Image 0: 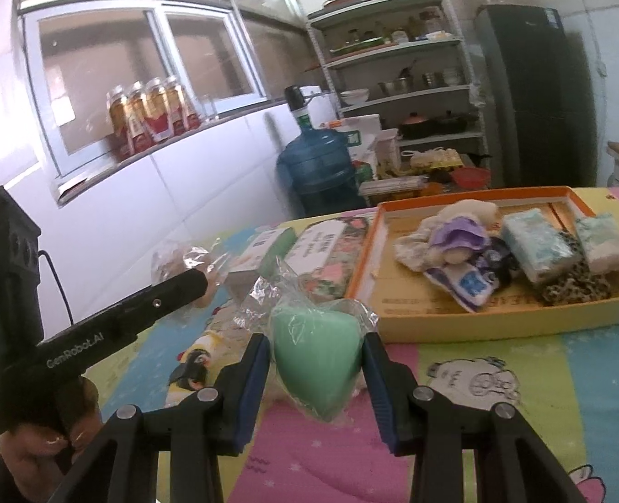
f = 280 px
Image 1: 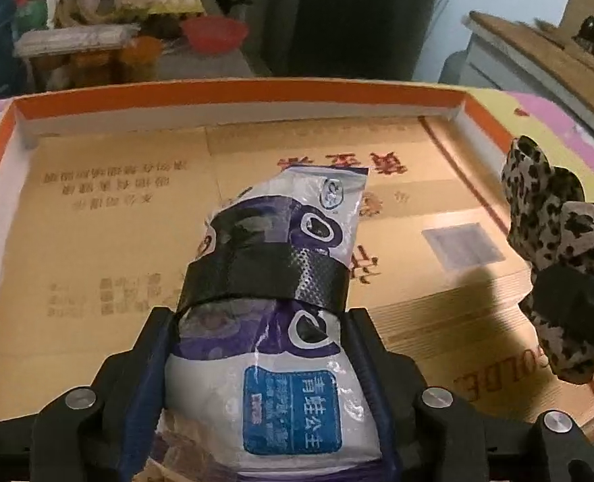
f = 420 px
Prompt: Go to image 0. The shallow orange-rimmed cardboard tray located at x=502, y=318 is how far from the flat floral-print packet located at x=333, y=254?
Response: 16.5 cm

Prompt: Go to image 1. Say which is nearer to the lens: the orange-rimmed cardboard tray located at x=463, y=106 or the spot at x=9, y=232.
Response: The spot at x=9, y=232

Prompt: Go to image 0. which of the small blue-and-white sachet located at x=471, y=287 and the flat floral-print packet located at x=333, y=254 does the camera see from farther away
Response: The flat floral-print packet

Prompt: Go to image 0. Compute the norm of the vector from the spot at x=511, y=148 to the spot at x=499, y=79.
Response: 49.5 cm

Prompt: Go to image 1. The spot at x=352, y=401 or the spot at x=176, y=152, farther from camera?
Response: The spot at x=176, y=152

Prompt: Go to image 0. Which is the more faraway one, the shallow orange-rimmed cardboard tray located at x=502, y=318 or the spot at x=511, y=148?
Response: The spot at x=511, y=148

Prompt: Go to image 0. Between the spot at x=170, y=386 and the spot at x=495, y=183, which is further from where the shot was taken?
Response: The spot at x=495, y=183

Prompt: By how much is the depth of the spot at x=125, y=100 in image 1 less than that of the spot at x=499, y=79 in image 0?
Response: 106.0 cm

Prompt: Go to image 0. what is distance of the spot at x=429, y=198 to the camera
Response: 36.3 cm

